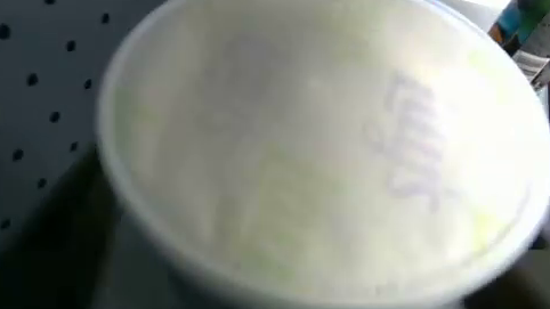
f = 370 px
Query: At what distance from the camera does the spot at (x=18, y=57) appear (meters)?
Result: 0.154 m
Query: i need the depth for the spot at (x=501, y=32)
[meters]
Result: 0.340 m
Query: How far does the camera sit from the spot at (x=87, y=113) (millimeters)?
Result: 206 mm
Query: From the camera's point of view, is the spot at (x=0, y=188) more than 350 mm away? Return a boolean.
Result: false
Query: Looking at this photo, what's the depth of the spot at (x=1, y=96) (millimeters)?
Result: 152 mm
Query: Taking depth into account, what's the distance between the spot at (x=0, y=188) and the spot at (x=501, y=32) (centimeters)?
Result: 38.8 cm
